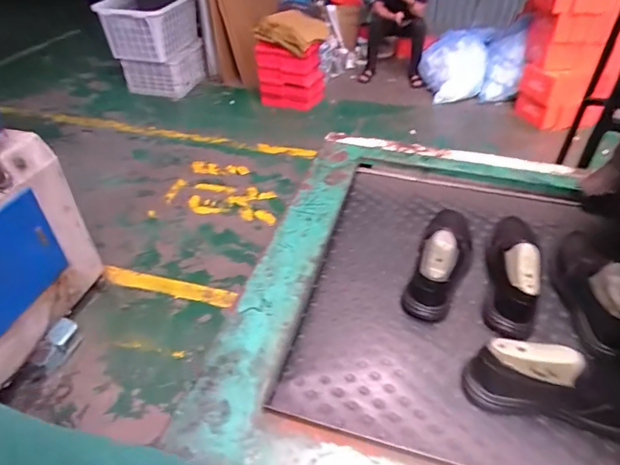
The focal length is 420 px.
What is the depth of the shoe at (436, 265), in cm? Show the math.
Opposite edges: (459, 212), (421, 320)
True size across the line of sight: about 22.3 cm
Size in the image = sqrt((459 - 421)^2 + (320 - 212)^2) = 114 px
Depth = focal length * true size / size in the image = 420 * 22.3 / 114 = 82.2 cm
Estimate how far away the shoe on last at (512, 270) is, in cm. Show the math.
Opposite edges: (515, 216), (509, 338)
True size across the line of sight: about 23.4 cm
Size in the image = sqrt((515 - 509)^2 + (338 - 216)^2) = 122 px
Depth = focal length * true size / size in the image = 420 * 23.4 / 122 = 80.6 cm
